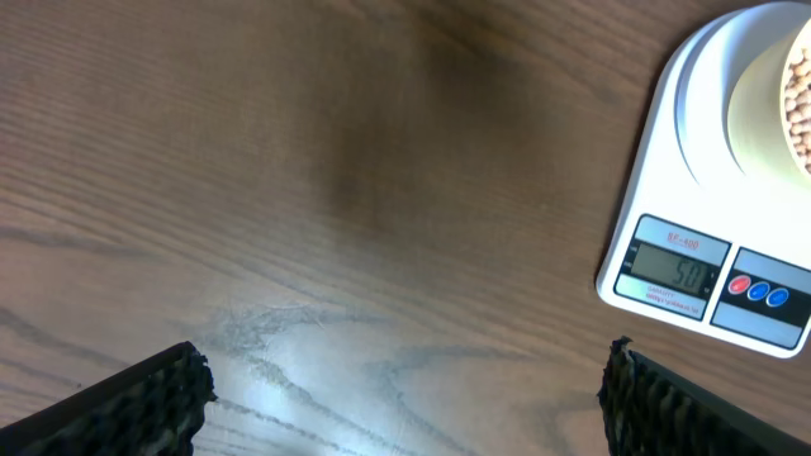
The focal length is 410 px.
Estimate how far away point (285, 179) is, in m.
0.256
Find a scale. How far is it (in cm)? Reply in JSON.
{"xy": [705, 270], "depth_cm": 26.6}
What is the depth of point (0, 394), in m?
0.236
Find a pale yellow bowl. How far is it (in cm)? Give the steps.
Location: (769, 162)
Edges: (769, 48), (769, 183)
Apparent size = 183 - 48 = 135 px
Physical size ≈ 7.6 cm
Depth = focal length * physical size / apparent size = 410 * 7.6 / 135 = 23.1 cm
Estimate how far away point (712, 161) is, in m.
0.254
